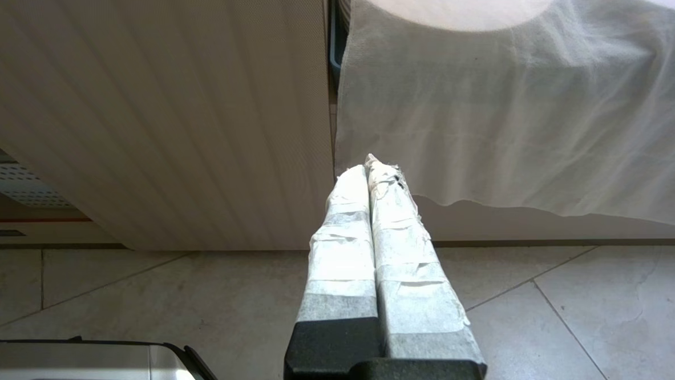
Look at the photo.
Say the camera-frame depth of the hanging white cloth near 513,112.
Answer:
37.7 cm.
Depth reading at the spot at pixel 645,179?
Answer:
47.8 cm.
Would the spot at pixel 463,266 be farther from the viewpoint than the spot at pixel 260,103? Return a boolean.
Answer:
True
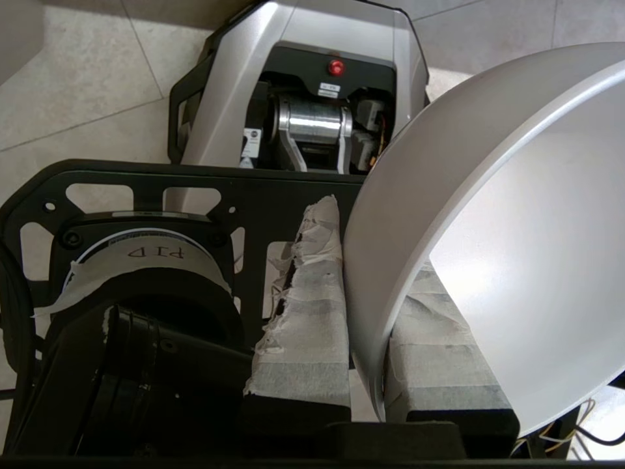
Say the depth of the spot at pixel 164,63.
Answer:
89.8 cm.
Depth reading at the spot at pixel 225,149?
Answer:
79.2 cm.
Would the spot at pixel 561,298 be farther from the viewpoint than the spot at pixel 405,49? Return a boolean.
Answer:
False
